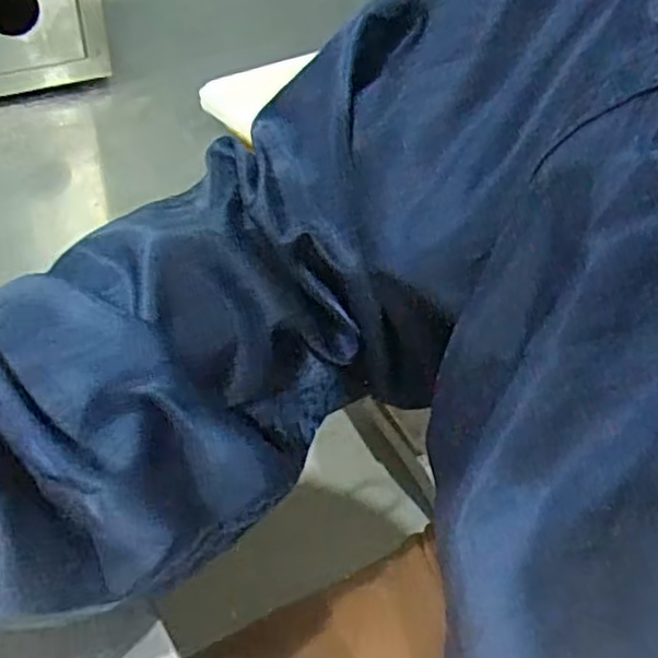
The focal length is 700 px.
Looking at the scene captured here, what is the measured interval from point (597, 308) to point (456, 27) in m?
0.112

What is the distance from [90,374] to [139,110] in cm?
47.8

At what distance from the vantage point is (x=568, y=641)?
18.8 cm

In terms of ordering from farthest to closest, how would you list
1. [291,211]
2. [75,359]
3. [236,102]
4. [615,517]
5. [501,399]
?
[236,102] → [291,211] → [75,359] → [501,399] → [615,517]

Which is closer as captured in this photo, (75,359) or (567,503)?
(567,503)

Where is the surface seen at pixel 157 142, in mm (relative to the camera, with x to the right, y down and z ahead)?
(-157, -172, 641)

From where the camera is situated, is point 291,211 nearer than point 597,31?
No

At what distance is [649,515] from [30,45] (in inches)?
25.68

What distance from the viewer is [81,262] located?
10.49 inches

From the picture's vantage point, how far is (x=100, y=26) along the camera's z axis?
664 mm

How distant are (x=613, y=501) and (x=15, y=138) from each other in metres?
0.599

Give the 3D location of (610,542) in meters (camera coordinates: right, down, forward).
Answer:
(0.072, 0.054, 0.182)

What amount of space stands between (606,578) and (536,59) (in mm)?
152

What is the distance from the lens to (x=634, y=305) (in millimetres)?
178

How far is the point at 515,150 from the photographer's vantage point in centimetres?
21.5

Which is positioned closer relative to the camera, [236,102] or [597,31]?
[597,31]

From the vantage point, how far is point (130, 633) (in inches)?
11.63

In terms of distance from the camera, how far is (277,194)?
0.926 ft

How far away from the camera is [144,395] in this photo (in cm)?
25.9

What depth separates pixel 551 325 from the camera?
196 millimetres

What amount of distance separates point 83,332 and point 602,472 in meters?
0.176

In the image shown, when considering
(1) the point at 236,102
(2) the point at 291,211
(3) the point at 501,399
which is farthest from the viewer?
(1) the point at 236,102

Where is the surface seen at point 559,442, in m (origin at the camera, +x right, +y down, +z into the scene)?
(0.064, 0.031, 0.196)
